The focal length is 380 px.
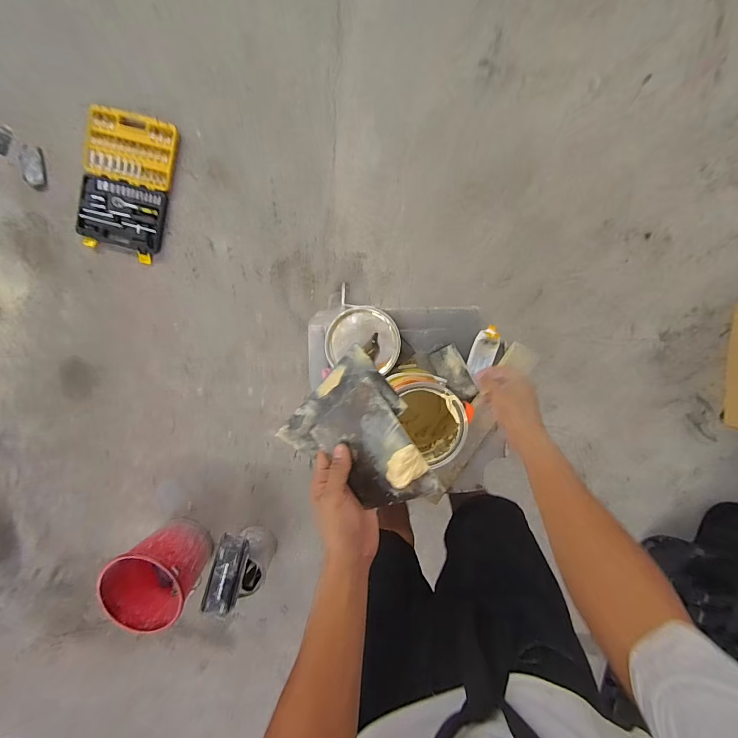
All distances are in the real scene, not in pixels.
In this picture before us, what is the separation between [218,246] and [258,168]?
28.3 centimetres

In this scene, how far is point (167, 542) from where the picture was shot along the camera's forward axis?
1.23m

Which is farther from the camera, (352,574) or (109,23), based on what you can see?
(109,23)

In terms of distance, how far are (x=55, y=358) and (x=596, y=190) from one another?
1.85m

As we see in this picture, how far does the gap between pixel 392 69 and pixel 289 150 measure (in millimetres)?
395

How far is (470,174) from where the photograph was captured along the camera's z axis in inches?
45.69

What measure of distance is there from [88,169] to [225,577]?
1364mm

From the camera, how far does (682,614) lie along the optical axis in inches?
13.79

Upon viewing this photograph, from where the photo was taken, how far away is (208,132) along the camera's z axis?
47.33 inches

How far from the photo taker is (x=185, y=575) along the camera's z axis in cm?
122.1

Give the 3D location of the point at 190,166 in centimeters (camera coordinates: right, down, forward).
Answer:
(-57.4, -65.1, 120.8)

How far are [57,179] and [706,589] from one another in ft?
7.55

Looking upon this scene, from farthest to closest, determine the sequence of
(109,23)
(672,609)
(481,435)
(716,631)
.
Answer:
1. (109,23)
2. (716,631)
3. (481,435)
4. (672,609)

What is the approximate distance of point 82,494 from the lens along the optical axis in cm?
140.6

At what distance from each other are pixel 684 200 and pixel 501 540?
3.791 ft

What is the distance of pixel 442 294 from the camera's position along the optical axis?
1.19 meters

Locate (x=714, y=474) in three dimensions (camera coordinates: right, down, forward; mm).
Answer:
(1115, 341, 1217)

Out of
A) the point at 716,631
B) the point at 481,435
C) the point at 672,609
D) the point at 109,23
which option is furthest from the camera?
the point at 109,23

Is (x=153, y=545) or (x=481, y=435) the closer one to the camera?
(x=481, y=435)

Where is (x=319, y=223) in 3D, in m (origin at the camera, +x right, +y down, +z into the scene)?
(-0.158, -0.466, 1.204)

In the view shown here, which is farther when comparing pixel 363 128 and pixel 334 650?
pixel 363 128

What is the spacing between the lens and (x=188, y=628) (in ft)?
4.95

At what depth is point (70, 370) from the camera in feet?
4.26
